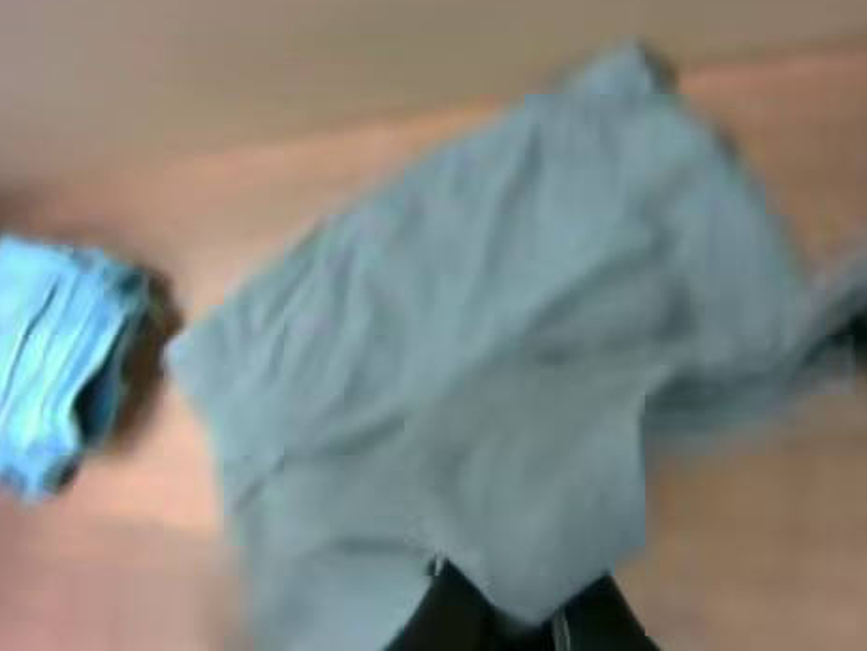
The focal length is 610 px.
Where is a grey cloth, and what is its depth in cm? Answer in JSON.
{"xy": [551, 309], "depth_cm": 43.5}
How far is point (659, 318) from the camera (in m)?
0.409
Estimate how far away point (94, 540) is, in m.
0.559
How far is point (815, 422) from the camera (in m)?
0.370
